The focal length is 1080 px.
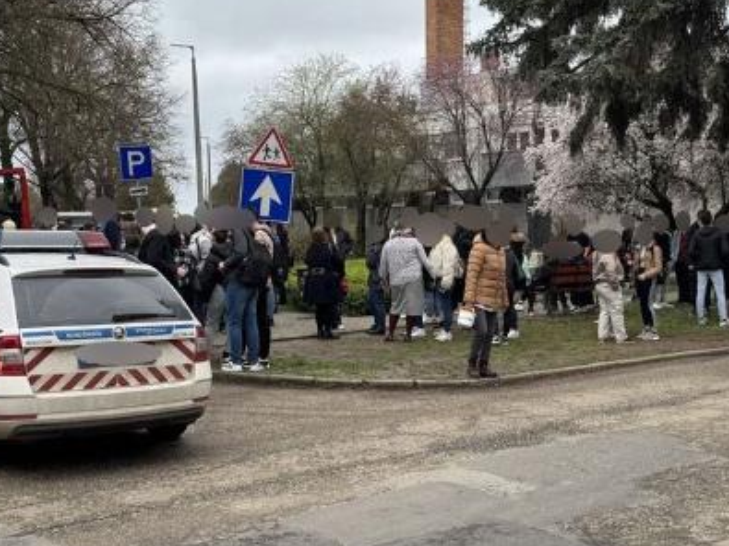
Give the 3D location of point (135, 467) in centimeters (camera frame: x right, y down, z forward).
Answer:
(-161, 137, 765)

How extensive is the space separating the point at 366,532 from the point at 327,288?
907cm

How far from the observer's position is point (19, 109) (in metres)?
27.1

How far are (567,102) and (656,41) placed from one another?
71.9 inches

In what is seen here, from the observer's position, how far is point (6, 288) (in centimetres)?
762

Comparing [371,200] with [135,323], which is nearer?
[135,323]

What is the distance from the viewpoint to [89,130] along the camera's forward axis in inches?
1159

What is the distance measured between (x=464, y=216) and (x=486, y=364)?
10.5 ft

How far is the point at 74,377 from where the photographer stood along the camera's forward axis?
7335 mm

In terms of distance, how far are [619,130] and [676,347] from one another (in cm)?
682

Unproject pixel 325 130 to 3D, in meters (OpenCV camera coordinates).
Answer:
(-1.79, -6.66, 50.32)

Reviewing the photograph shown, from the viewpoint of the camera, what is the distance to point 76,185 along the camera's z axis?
48.2 metres

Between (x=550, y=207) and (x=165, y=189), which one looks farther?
(x=165, y=189)

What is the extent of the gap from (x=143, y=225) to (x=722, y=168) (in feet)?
77.1

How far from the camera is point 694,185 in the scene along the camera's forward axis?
3813 cm

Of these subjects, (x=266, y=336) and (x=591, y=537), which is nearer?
(x=591, y=537)

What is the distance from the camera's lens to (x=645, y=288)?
15302 mm

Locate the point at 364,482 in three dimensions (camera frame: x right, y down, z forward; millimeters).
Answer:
(1, 1368, 7056)

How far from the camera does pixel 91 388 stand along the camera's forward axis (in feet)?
24.2

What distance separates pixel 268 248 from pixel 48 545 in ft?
21.5

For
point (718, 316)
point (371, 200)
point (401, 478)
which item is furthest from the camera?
point (371, 200)

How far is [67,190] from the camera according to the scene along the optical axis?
4634 centimetres

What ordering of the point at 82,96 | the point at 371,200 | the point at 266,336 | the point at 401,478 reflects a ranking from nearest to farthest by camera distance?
the point at 401,478 < the point at 266,336 < the point at 82,96 < the point at 371,200
